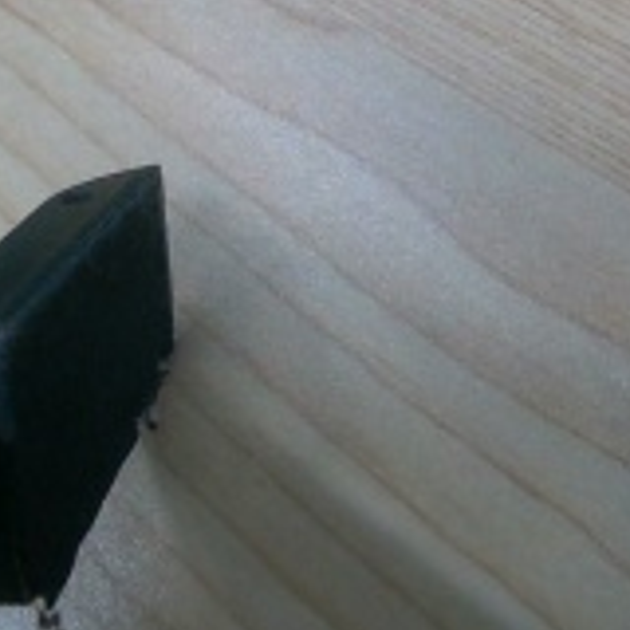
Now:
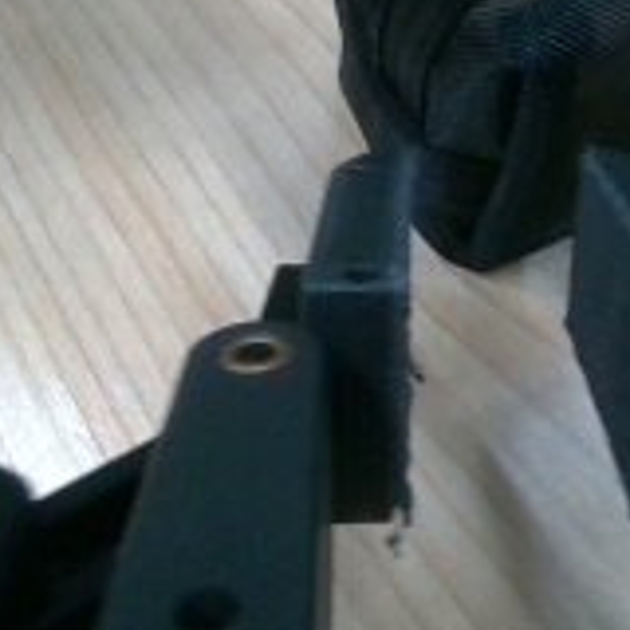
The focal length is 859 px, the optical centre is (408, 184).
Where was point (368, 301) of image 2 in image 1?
on the gripper
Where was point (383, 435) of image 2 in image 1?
on the gripper
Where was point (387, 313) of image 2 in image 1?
on the gripper
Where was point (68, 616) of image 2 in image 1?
on the gripper
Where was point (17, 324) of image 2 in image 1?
out of view
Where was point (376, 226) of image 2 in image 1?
on the gripper
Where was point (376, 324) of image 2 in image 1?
on the gripper
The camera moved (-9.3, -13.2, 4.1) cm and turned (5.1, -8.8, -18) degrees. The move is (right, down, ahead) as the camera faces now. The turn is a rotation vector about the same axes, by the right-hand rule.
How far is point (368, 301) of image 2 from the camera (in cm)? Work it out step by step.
In image 1: it moves with the camera, so can't triangulate
Depth ≈ 7.1 cm
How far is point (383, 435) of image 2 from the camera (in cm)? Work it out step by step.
In image 1: it moves with the camera, so can't triangulate
Depth ≈ 7.5 cm
